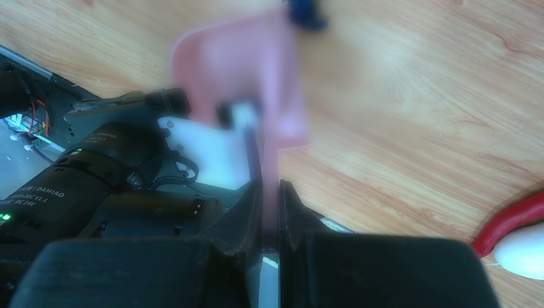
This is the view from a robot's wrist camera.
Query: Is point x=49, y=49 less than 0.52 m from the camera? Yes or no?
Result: yes
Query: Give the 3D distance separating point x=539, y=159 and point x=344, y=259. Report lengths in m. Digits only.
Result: 0.336
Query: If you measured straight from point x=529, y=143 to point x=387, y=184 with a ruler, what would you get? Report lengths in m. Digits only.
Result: 0.131
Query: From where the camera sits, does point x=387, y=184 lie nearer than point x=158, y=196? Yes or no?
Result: no
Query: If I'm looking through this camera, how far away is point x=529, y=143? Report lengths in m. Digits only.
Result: 0.255
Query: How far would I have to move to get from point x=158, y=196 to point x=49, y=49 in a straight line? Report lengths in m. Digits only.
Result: 0.352
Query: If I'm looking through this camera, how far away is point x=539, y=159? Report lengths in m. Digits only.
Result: 0.259
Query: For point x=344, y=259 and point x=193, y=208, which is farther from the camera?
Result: point x=193, y=208
